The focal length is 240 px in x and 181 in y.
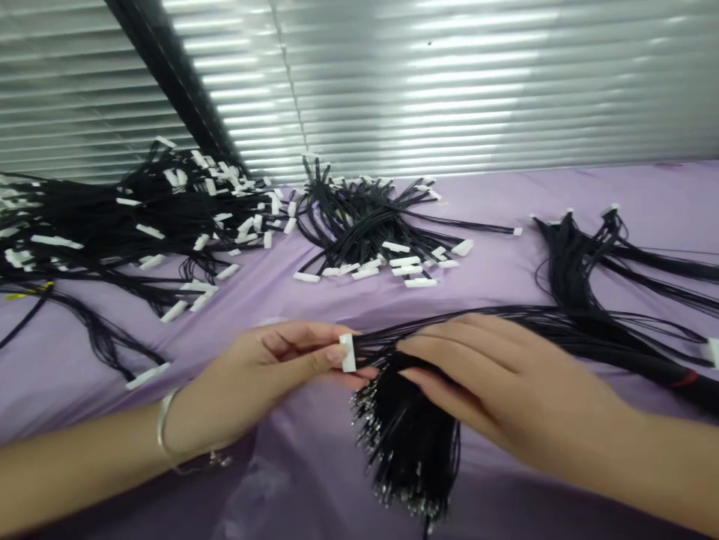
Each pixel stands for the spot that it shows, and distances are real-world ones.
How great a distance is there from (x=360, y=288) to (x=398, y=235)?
0.367 ft

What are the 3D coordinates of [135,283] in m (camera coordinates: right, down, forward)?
(-0.282, 0.022, 0.288)

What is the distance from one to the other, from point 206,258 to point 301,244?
0.434ft

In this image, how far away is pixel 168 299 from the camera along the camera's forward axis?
266mm

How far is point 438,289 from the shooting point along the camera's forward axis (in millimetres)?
263

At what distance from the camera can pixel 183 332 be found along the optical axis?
23.4cm

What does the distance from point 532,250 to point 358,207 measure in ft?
0.864

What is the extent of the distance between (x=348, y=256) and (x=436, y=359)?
198 mm

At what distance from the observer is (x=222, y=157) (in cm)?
41.9

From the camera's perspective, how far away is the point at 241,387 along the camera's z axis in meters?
0.133

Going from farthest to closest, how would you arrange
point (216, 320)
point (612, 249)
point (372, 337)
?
1. point (612, 249)
2. point (216, 320)
3. point (372, 337)

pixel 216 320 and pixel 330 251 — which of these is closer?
pixel 216 320

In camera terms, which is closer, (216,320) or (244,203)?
(216,320)

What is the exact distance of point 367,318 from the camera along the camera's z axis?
22.7 centimetres

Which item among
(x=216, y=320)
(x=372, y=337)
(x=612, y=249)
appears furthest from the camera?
(x=612, y=249)

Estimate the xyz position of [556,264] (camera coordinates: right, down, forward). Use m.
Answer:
(0.229, -0.009, 0.281)

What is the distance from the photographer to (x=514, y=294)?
259mm

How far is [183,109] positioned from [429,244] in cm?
46.4

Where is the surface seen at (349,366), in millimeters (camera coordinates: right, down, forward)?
(-7, 86, 159)

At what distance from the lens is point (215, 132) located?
40.3 cm

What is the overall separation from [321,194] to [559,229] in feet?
1.202

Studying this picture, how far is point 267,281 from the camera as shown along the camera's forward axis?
28.3 cm
